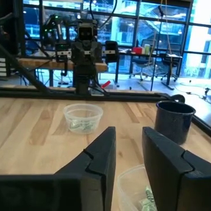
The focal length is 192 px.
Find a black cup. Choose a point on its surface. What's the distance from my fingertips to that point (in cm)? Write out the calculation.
Where the fingertips would meet: pixel (133, 137), depth ≈ 10.9 cm
Black cup: pixel (174, 120), depth ≈ 46.2 cm
Ahead = object depth − fingertip depth = 46.2 − 10.9 = 35.3 cm
Right of the fingertips ≈ 13.4 cm
Down from the fingertips ≈ 2.1 cm
Total distance = √(ahead² + right² + down²) = √(35.3² + 13.4² + 2.1²) = 37.8 cm
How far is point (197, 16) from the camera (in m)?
4.34
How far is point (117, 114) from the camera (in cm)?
64.8
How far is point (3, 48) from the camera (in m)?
0.68
